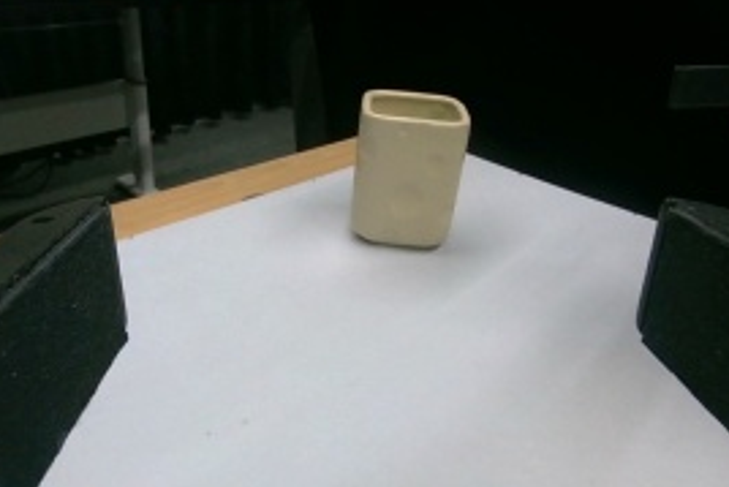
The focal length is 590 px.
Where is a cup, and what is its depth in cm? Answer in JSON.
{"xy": [412, 167], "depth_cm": 44.2}
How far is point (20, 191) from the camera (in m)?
1.982
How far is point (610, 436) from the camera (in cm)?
31.8
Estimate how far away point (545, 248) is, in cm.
50.3
